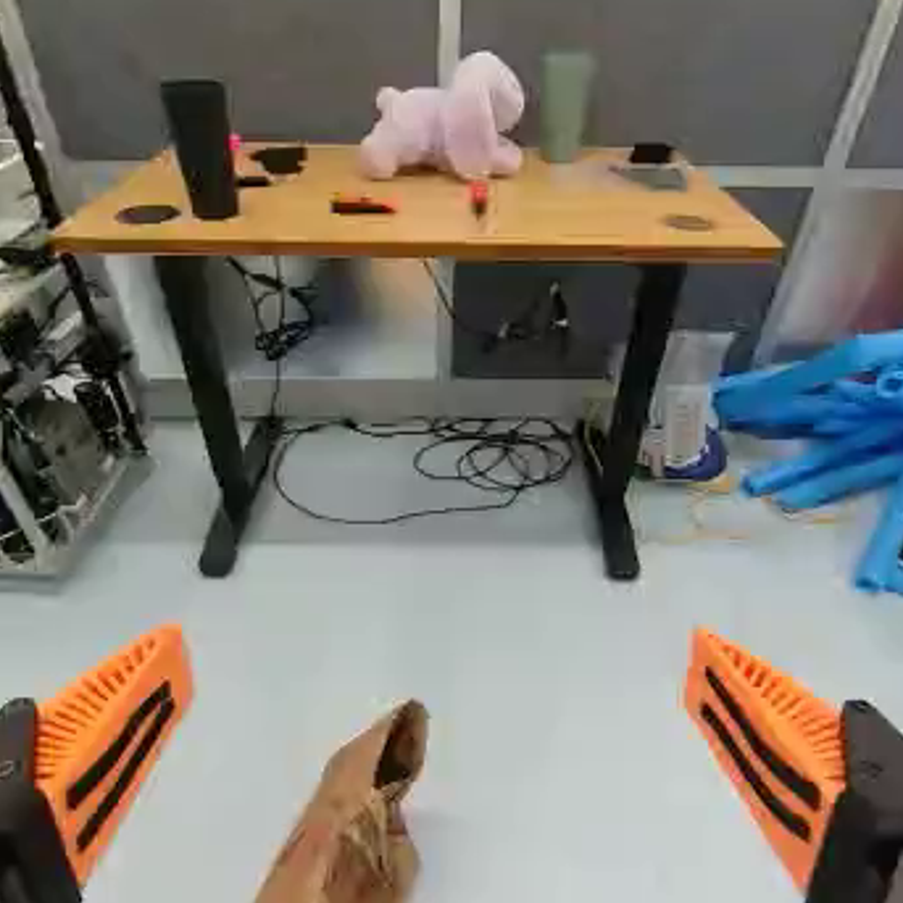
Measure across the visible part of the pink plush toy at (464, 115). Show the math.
Real size ≈ 24.4 cm
Edge pixels: (378, 113), (520, 117)
Size in pixels = √((520 - 378)² + (117 - 113)²) = 142 px
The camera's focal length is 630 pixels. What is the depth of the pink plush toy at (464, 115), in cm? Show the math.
Depth = focal length · real size / size in pixels = 630 · 24.4 / 142 = 108.3 cm
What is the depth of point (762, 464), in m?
1.579
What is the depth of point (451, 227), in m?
0.918
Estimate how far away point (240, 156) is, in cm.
115.2
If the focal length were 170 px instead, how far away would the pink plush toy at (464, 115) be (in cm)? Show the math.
Depth = focal length · real size / size in pixels = 170 · 24.4 / 142 = 29.2 cm
